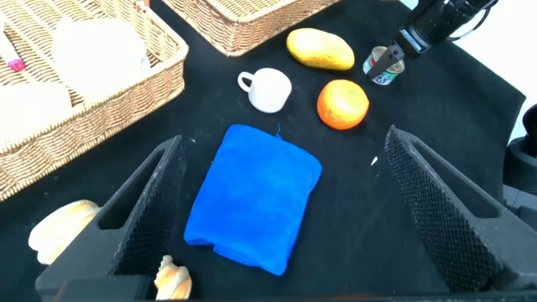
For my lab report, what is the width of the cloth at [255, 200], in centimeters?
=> 11.4 cm
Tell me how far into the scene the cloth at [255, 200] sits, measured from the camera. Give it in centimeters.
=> 28.8 cm
